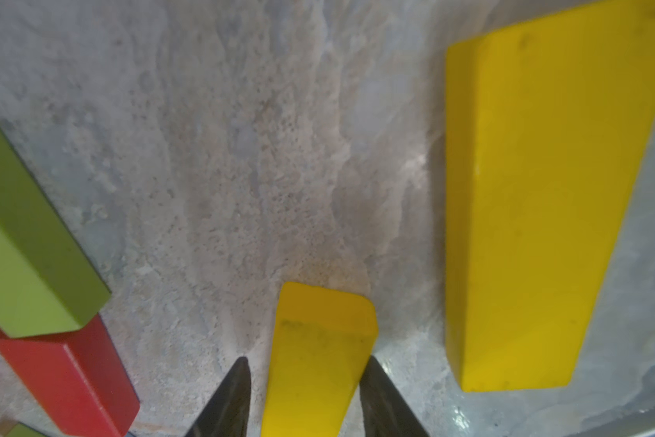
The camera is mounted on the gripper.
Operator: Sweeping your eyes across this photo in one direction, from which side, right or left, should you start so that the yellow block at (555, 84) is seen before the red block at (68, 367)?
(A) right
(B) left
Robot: (A) right
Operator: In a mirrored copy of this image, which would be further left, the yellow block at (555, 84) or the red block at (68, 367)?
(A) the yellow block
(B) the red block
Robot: (A) the yellow block
